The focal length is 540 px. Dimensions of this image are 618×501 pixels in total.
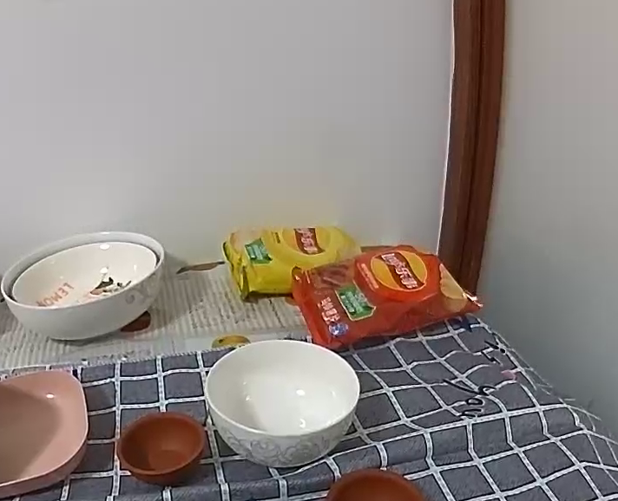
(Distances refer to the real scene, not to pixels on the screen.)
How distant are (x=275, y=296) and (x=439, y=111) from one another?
1.238 ft

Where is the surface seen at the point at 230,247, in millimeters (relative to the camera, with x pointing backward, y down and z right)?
(-678, -5, -99)

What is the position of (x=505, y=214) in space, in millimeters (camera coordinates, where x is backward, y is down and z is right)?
(-746, -64, 285)

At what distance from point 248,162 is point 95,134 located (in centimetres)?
20.4

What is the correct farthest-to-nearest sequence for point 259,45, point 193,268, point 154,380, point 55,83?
point 193,268
point 259,45
point 55,83
point 154,380

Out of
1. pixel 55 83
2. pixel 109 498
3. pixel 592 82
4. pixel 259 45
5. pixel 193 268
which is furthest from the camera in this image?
pixel 193 268

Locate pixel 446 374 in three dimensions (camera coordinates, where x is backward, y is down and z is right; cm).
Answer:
(-52.1, 12.0, 14.1)

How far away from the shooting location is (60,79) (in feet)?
1.954

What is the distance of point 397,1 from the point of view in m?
0.687

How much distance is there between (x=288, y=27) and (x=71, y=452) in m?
0.565

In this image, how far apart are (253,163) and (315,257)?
0.526ft

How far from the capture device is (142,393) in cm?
47.2

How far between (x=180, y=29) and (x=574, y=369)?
0.649 metres

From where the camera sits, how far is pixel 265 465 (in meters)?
0.400

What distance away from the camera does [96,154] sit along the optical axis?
2.118 feet

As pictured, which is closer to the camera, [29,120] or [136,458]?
[136,458]

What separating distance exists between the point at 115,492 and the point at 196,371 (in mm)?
161

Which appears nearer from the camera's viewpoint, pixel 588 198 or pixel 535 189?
pixel 588 198

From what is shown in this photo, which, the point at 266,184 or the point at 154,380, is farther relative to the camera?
the point at 266,184

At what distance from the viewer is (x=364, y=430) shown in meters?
0.443

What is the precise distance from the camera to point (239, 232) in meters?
0.685

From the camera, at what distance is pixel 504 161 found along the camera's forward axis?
73.2 cm

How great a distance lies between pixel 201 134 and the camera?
682mm
